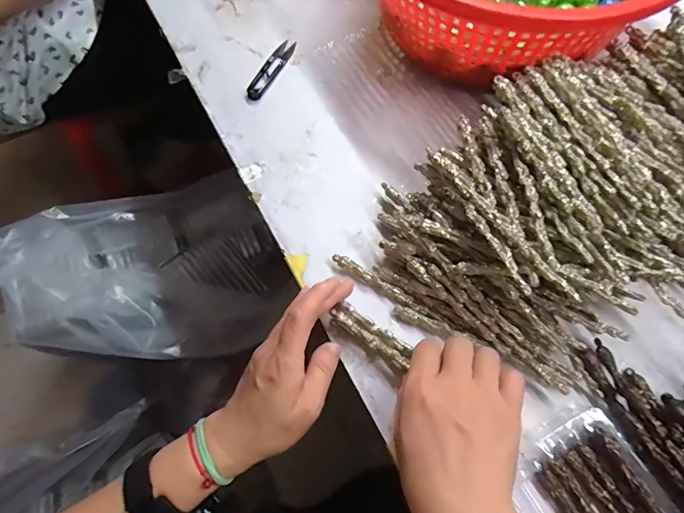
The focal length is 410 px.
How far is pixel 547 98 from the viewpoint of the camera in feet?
1.140

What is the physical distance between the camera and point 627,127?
0.327m

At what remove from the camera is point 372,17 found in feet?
1.769

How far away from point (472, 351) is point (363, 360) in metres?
0.099

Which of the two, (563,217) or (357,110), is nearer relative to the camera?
(563,217)

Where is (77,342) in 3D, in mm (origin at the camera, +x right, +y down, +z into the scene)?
(-446, 145, 698)

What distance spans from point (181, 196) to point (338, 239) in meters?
0.457

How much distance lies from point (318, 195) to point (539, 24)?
0.256m

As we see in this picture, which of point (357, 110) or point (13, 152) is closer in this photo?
point (357, 110)

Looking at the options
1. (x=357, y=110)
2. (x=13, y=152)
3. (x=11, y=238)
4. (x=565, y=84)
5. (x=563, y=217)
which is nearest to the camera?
(x=563, y=217)

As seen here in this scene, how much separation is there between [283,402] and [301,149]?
0.270 meters

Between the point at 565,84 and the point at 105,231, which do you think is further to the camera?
the point at 105,231

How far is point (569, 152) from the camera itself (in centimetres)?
32.2

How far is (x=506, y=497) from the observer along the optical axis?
0.816 ft

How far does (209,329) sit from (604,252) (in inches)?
23.80

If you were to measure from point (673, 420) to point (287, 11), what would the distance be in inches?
23.62

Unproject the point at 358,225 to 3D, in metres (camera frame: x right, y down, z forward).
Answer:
(0.017, -0.032, 0.422)

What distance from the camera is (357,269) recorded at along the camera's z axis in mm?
391

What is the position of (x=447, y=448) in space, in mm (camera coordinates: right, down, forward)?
(68, 123, 265)

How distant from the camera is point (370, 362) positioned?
368mm

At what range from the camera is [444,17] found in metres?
0.399

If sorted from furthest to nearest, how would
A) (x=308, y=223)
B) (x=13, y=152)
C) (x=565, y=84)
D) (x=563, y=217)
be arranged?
(x=13, y=152), (x=308, y=223), (x=565, y=84), (x=563, y=217)

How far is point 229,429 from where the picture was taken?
32.2 cm
